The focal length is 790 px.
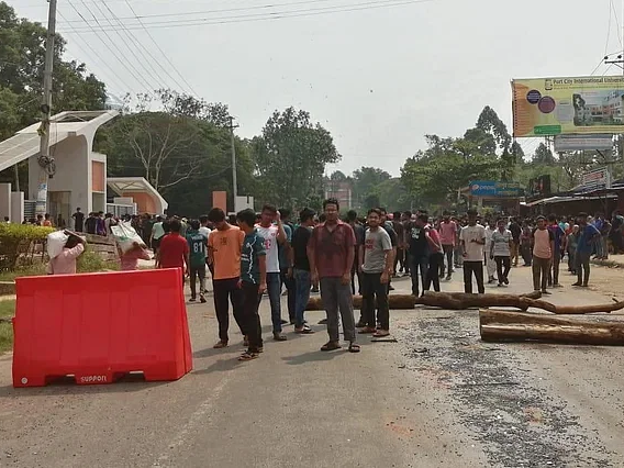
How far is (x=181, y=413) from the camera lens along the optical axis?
6724 mm

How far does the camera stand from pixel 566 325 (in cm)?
1011

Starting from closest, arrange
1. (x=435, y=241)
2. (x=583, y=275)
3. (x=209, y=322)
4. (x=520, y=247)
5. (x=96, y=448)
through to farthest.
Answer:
1. (x=96, y=448)
2. (x=209, y=322)
3. (x=435, y=241)
4. (x=583, y=275)
5. (x=520, y=247)

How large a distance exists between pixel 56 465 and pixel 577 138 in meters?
41.7

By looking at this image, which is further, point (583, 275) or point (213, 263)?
point (583, 275)

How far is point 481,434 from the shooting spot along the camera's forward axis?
5.94 meters

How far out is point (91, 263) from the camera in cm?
2121

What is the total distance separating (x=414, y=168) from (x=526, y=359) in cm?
6488

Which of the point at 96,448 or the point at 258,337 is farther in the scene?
the point at 258,337

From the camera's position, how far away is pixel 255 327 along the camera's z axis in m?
9.39

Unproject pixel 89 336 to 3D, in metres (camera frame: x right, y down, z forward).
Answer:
(-2.25, 1.04, 7.98)

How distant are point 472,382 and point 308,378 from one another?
1.65 metres

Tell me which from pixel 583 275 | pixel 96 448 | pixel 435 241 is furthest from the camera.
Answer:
pixel 583 275

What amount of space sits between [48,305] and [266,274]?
10.2 ft

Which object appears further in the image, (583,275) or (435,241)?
(583,275)

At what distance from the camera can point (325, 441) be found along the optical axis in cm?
578

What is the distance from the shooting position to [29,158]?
36643 mm

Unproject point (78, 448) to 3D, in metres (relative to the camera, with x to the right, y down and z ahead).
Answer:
(-1.72, 1.58, 5.82)

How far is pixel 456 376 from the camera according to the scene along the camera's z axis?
8050 mm

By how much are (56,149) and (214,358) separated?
32.0 metres

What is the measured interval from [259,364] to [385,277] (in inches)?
90.7

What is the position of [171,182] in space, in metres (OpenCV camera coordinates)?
(-11.17, -4.08, 62.85)

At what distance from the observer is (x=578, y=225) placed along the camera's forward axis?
2139cm
